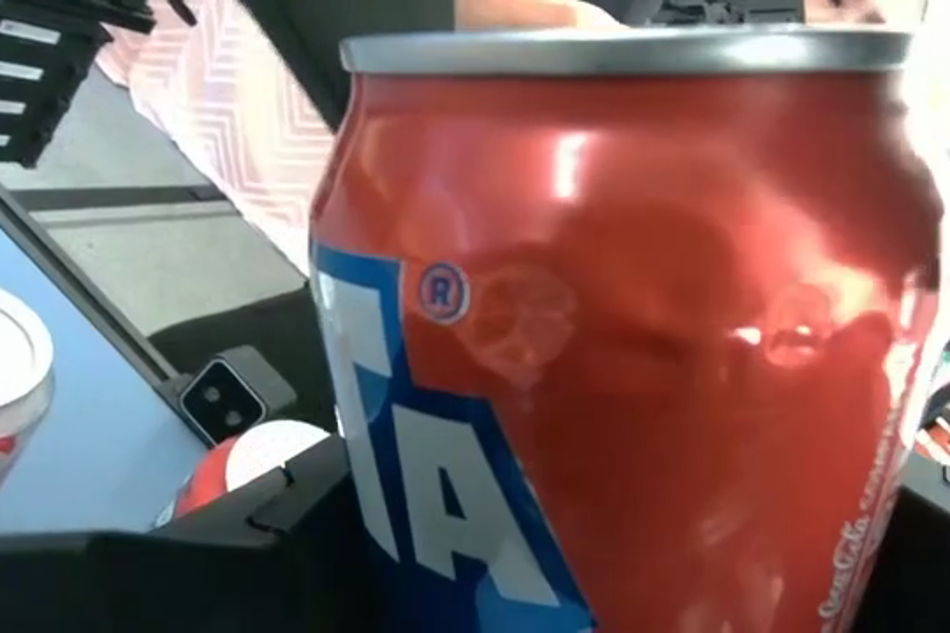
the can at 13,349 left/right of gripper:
left
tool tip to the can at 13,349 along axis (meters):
0.07
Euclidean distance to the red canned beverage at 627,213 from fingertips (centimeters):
6
